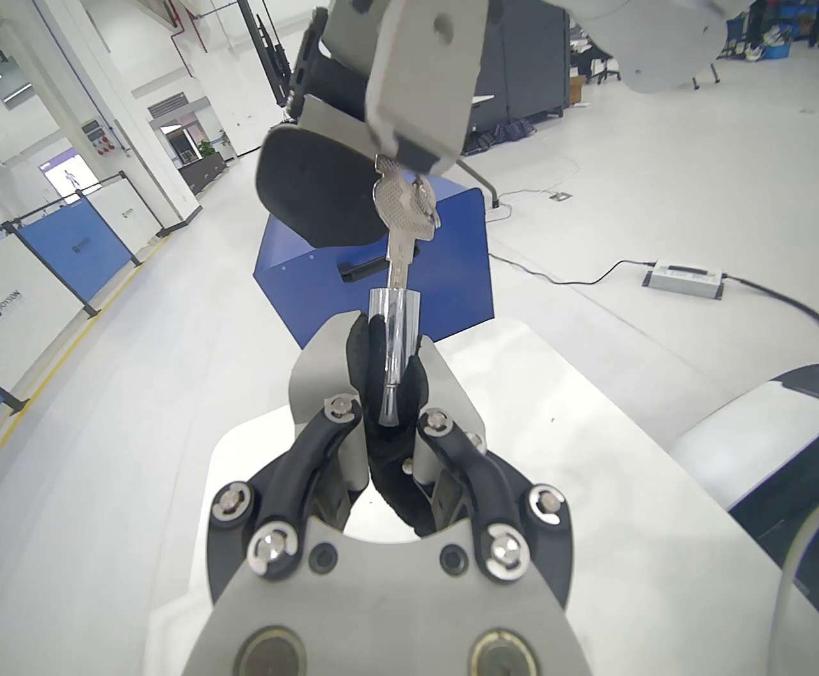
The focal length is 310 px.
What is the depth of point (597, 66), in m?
4.725
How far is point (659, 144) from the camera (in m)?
2.494
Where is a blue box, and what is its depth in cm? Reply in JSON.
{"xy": [302, 282], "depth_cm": 52.7}
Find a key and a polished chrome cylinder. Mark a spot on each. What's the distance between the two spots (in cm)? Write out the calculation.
Key: pixel (405, 205), depth ≈ 11.2 cm
Polished chrome cylinder: pixel (399, 306), depth ≈ 10.8 cm
Gap across the image ≈ 3.8 cm
Depth gap = 11.2 - 10.8 = 0.4 cm
Total distance = sqrt(gap across the image^2 + depth gap^2) = sqrt(3.8^2 + 0.4^2) = 3.8 cm
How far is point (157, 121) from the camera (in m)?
5.062
